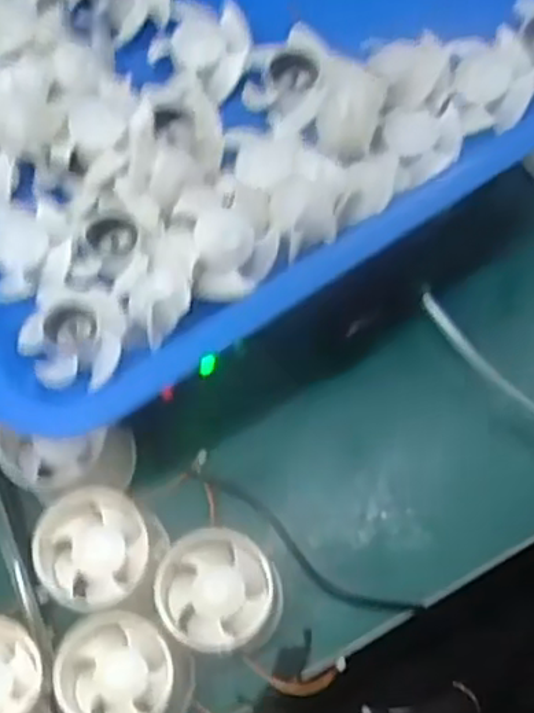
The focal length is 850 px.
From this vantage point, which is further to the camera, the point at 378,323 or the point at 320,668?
the point at 378,323

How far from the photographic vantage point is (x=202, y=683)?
38.6 cm

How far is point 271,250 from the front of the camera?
1.204ft

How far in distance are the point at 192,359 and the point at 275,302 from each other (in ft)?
0.135

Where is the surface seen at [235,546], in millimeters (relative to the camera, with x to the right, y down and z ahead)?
(-14, 86, 380)

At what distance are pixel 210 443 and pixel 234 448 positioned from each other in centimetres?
1.2

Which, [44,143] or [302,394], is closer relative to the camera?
[44,143]

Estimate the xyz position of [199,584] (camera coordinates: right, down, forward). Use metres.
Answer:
(-0.030, 0.103, 0.374)

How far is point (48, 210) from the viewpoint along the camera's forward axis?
394 mm

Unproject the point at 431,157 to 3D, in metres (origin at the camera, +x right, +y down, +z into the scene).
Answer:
(0.072, -0.083, 0.389)

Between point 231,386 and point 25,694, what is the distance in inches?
7.07

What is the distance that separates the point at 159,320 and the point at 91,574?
120mm

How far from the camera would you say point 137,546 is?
0.382 metres

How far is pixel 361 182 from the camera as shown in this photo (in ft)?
1.229

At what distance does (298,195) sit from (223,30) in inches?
3.89

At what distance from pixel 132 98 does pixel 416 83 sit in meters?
0.122

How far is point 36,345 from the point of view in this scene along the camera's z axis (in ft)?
1.200

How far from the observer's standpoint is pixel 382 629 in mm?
395

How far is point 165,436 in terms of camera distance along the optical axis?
43.6cm

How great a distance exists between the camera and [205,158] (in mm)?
393
